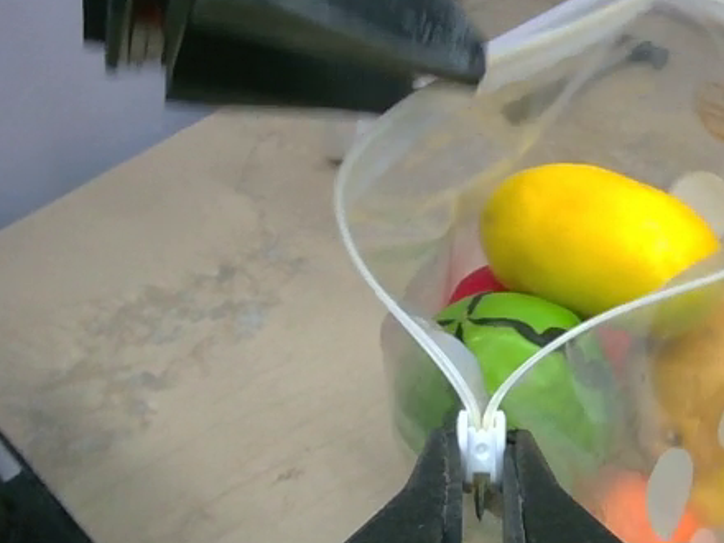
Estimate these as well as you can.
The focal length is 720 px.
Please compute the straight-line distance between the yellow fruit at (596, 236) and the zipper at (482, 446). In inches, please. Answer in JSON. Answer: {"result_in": 5.0}
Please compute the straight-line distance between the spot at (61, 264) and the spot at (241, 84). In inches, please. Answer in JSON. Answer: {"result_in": 15.2}
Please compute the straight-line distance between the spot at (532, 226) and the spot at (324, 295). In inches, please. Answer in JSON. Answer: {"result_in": 10.3}
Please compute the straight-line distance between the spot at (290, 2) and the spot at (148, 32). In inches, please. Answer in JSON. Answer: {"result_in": 1.6}
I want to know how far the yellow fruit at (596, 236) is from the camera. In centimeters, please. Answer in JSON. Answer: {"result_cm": 23.3}
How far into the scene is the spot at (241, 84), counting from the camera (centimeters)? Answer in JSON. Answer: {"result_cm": 22.6}
